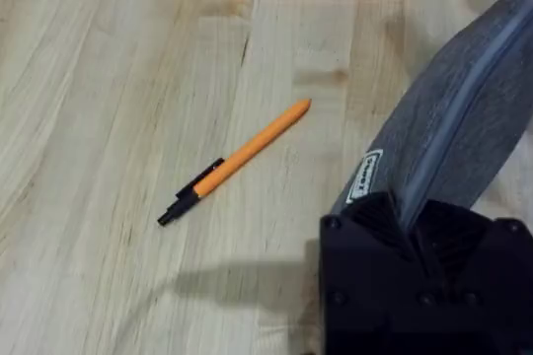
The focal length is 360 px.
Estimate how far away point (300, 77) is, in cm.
30.2
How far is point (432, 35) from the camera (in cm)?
31.7
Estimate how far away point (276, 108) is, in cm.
29.3
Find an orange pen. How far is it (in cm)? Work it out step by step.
Position in the image: (222, 169)
Opposite edges: (158, 222), (306, 99)
Apparent span = √((306 − 158)² + (222 − 99)²) = 192 px
Actual span ≈ 14.4 cm
Depth = focal length × actual span / apparent span = 360 × 14.4 / 192 = 27.0 cm
